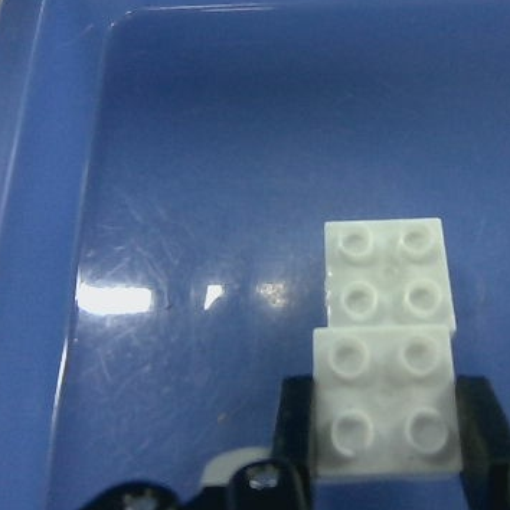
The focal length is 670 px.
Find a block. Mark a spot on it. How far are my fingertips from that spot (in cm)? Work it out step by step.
Where the fingertips would meet: at (386, 423), depth ≈ 16.0 cm
Block: at (385, 264), depth ≈ 17.1 cm
Forward = object depth - fingertip depth = 17.1 - 16.0 = 1.1 cm
Right of the fingertips ≈ 0.0 cm
Down from the fingertips ≈ -3.6 cm
Distance = √(forward² + right² + down²) = √(1.1² + 0.0² + (-3.6)²) = 3.8 cm
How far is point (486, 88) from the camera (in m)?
0.23
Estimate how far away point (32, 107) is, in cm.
19.5
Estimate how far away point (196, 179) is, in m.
0.21
